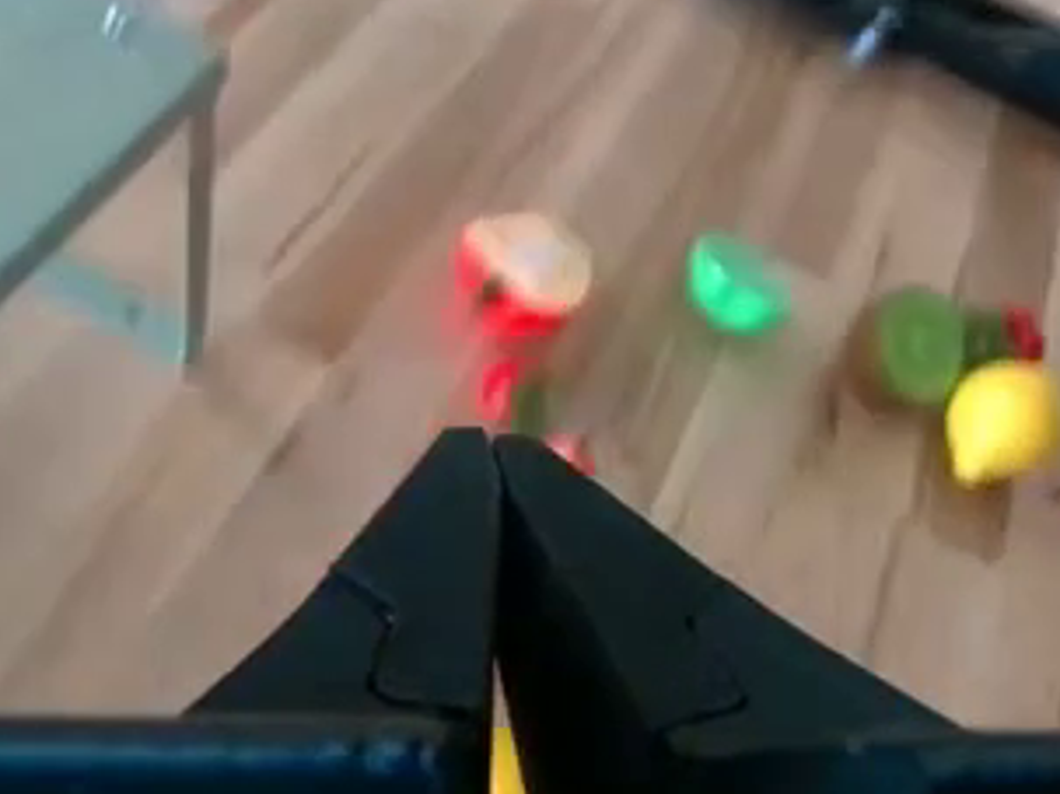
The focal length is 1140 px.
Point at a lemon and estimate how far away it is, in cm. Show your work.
Location: (998, 421)
Endpoints: (1004, 362), (1004, 480)
Span in pixels = 480 - 362 = 118 px
True span ≈ 4.7 cm
Depth = focal length × true span / span in pixels = 1140 × 4.7 / 118 = 45.4 cm
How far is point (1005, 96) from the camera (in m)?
0.63
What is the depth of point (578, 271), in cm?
45.8
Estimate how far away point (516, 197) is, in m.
0.51
